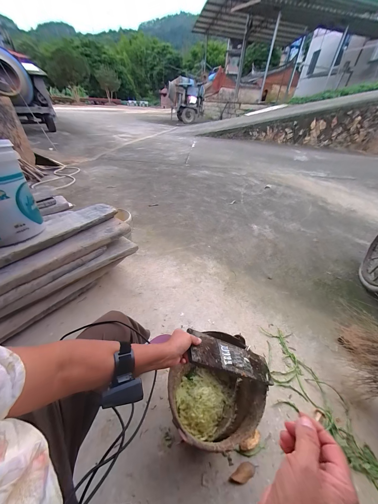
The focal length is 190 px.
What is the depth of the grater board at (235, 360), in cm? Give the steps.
Endpoints: (187, 352), (272, 382)
Actual span ~ 26.5 cm
Span in pixels = sqrt((272 - 187)**2 + (382 - 352)**2) = 90 px
Distance = focal length * actual span / span in pixels = 190 * 26.5 / 90 = 55.9 cm
